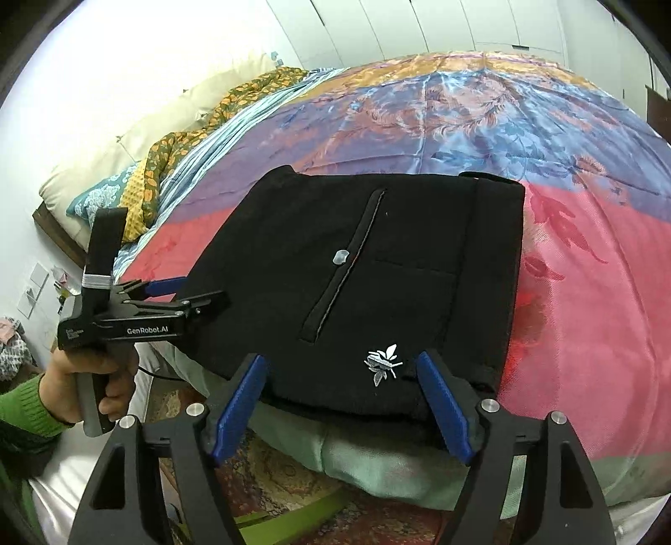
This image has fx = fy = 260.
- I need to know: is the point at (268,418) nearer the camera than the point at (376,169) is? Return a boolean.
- true
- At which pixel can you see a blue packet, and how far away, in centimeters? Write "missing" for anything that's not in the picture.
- missing
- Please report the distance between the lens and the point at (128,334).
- about 13.5 cm
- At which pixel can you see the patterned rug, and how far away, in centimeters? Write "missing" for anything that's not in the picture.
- (273,473), 53.8 cm
